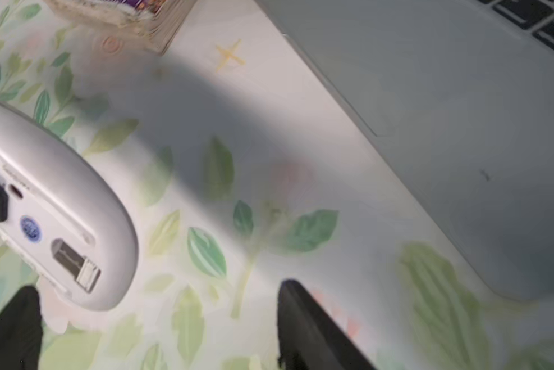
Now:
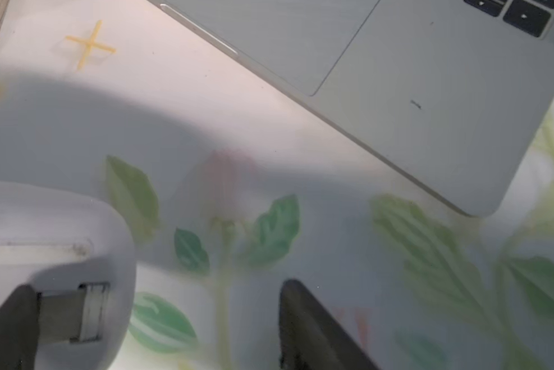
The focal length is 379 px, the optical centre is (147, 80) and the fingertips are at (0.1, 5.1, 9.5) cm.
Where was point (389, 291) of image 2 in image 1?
[387, 320]
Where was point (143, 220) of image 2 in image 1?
[220, 185]
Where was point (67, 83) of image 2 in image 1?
[204, 79]
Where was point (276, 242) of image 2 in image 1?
[307, 239]
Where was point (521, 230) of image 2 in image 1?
out of view
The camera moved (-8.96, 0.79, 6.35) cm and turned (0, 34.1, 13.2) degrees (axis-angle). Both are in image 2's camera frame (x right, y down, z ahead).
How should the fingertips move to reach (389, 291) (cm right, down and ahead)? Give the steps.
Match in image 1: (387, 320)
Lens distortion: small
Corrected for the turn = (387, 320) rotated by (0, -34.1, -13.2) degrees = (175, 250)
Shift in x = 175 - 389 = -214 px
Pixels from centre = 175 - 147 = 28 px
Depth = (focal length · move right - pixels from centre · move ahead) / shift = (379 · (-8.96) - 28 · 6.35) / (-214) = (-3395.84 - 177.8) / (-214) = -3573.64 / (-214) = 16.7 cm
Right of the camera ≈ 10.6 cm
Down from the camera ≈ 8.6 cm
From the fingertips = (right, down, depth) - fingertips = (10.6, 8.6, 16.7) - (0.1, 5.1, 9.5) = (10.5, 3.5, 7.2) cm
Would the fingertips close on that exact spot? no
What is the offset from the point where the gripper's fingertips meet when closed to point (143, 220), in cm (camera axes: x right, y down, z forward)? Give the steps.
Match in image 1: (220, 185)
Lens distortion: small
Corrected for the turn = (220, 185) rotated by (0, -34.1, -13.2) degrees = (11, 197)
Shift in x = 11 - 143 = -132 px
Pixels from centre = 11 - 147 = -136 px
Depth = (focal length · move right - pixels from centre · move ahead) / shift = (379 · (-8.96) - (-136) · 6.35) / (-132) = (-3395.84 - (-863.6)) / (-132) = -2532.24 / (-132) = 19.2 cm
Right of the camera ≈ -0.2 cm
Down from the camera ≈ 6.6 cm
From the fingertips = (right, down, depth) - fingertips = (-0.2, 6.6, 19.2) - (0.1, 5.1, 9.5) = (-0.3, 1.5, 9.7) cm
Would the fingertips close on that exact spot? no
